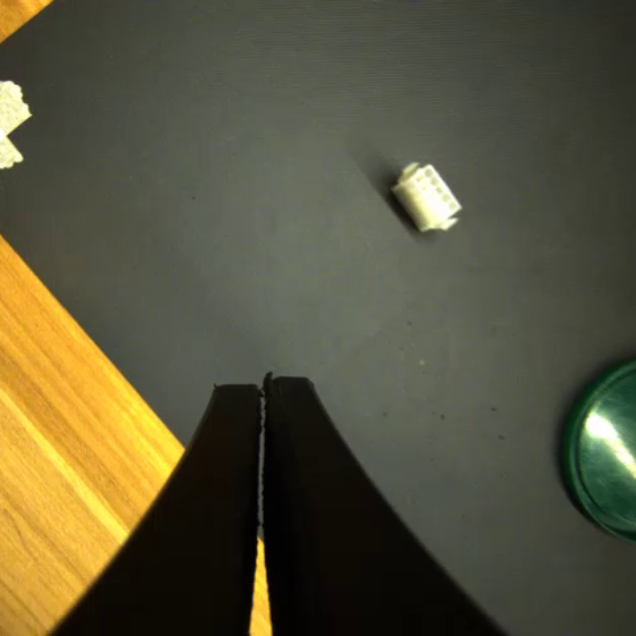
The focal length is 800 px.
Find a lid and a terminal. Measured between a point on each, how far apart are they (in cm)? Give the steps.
Lid: pixel (627, 447), depth ≈ 34.9 cm
Terminal: pixel (425, 198), depth ≈ 30.8 cm
Offset in the image plane ≈ 13.9 cm
Depth offset = 34.9 - 30.8 = 4.1 cm
Straight-line distance = √(offset in the image plane² + depth offset²) = √(13.9² + 4.1²) = 14.5 cm
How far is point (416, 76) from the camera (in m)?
0.329
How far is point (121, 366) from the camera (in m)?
0.317
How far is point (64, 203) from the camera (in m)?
0.315
